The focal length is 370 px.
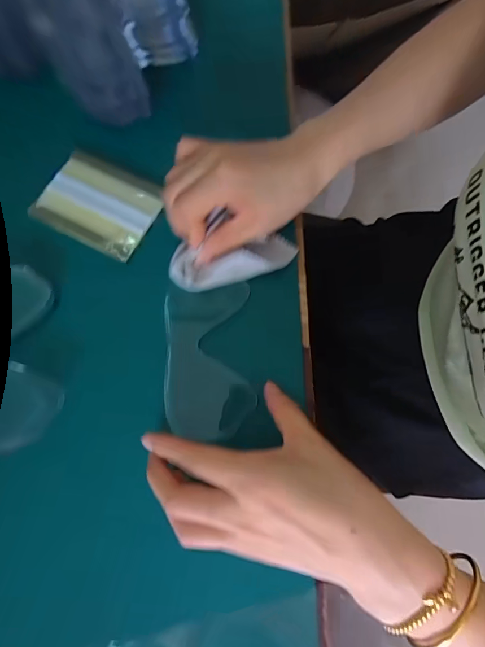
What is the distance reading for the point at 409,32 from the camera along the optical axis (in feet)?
3.18

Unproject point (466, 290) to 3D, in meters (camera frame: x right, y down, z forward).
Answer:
(0.136, -0.020, 0.226)

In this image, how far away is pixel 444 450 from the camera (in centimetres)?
34.8

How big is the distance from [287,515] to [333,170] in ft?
0.79

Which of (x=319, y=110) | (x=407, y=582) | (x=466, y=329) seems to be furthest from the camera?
(x=319, y=110)

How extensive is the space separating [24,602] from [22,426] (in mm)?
120

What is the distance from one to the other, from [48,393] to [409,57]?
37.0cm

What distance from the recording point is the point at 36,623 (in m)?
0.24

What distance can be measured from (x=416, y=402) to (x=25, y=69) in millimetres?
493

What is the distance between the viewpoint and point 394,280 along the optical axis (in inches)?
17.50

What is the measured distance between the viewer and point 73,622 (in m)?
0.25

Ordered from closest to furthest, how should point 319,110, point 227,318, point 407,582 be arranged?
point 407,582
point 227,318
point 319,110

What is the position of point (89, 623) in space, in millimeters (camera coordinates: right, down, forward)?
(-103, 202, 247)

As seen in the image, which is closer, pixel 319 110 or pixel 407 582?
pixel 407 582

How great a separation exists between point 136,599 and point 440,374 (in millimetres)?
294

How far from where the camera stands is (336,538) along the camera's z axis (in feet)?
0.63

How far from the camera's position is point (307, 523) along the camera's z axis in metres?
0.19

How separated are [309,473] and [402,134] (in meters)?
0.29

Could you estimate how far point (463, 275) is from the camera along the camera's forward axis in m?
0.23

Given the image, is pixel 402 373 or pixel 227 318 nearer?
pixel 227 318

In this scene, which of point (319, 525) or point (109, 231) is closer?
point (319, 525)

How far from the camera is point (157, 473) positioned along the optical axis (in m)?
0.23

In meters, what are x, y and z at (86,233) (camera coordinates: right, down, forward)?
(-0.132, -0.076, 0.311)
